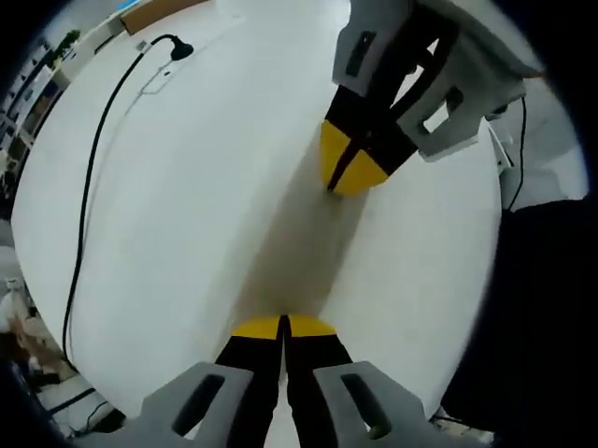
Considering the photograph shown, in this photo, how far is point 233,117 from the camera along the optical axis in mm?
170

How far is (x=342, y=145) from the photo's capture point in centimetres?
10.5

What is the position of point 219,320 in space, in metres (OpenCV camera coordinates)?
(-0.061, 0.076, 0.141)

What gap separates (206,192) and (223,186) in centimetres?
1.7

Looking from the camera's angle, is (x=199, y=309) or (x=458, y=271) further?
(x=458, y=271)

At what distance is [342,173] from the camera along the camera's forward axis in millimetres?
119

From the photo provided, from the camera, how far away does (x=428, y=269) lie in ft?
0.54

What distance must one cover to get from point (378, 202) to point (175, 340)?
22.5 centimetres

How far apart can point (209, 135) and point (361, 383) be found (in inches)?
8.25

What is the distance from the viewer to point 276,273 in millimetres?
151

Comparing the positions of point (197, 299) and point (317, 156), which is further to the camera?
point (317, 156)

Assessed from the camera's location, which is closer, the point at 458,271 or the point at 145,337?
the point at 145,337

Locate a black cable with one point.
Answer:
(90,177)

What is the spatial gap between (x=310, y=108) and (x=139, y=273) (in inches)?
9.21

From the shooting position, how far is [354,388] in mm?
48

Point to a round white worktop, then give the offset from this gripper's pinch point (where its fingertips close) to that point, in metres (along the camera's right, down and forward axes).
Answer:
(187,205), offset (-0.089, -0.069, 0.029)

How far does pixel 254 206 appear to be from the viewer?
0.518 ft

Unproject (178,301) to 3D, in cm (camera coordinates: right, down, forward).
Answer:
(-9.7, 6.4, 13.9)

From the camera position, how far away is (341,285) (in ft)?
0.50
